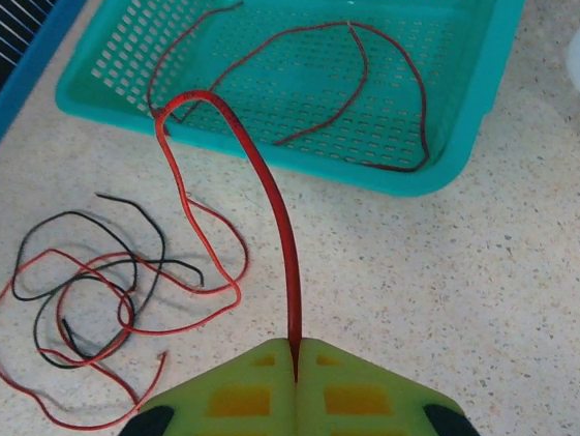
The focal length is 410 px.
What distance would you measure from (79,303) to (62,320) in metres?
0.022

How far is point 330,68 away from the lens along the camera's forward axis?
39.4 cm

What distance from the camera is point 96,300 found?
397 millimetres

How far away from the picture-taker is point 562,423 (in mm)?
254

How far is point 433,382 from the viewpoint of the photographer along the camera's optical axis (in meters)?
0.284

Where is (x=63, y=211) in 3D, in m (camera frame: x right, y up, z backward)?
(-0.254, 0.007, -0.451)

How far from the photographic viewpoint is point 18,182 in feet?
1.612

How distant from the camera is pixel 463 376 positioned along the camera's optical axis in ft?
0.917

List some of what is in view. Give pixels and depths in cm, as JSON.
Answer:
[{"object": "speckled worktop", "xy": [455, 290], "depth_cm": 29.9}, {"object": "perforated teal plastic basket", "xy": [481, 104], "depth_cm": 22.8}]

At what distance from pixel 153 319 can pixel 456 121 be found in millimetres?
300

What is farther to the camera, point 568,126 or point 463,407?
point 568,126

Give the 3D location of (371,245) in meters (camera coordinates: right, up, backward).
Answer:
(0.066, -0.023, -0.330)

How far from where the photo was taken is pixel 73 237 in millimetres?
434

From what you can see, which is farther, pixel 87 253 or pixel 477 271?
pixel 87 253

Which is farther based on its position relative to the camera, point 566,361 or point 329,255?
point 329,255

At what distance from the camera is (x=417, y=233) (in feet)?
1.054

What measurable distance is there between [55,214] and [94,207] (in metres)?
0.055

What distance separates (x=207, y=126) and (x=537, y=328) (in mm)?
339
